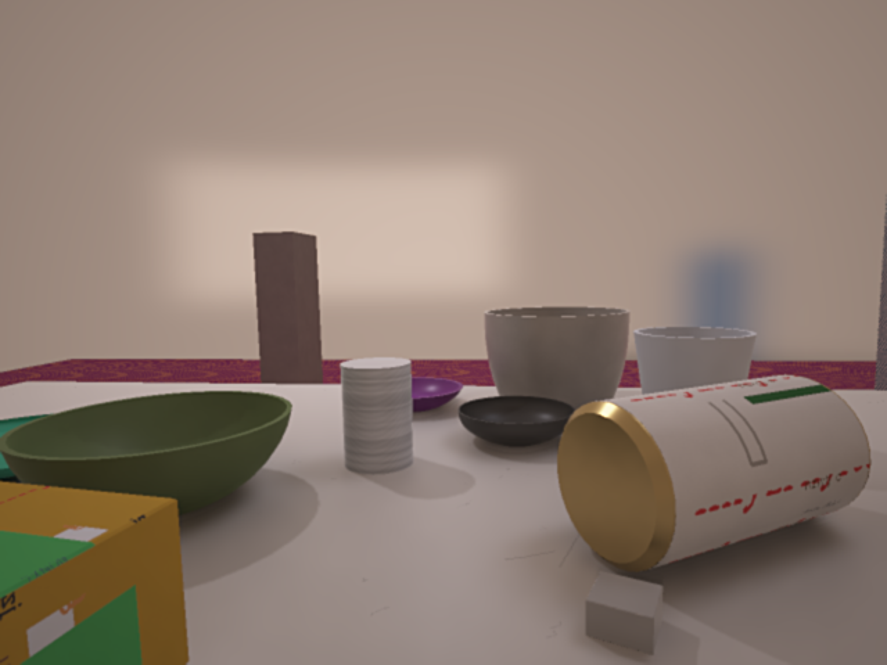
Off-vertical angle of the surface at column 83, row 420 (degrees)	18
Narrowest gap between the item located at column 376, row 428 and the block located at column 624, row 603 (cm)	16
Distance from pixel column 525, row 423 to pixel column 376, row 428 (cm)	14
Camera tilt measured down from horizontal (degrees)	6
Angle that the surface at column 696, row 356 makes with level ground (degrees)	82
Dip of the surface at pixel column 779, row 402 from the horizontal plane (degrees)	31
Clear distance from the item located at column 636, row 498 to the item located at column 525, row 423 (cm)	9
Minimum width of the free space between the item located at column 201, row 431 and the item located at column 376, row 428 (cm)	3
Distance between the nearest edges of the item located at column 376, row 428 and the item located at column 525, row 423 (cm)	4
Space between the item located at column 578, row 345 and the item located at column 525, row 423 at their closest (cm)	2
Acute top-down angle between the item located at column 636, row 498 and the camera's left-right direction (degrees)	24
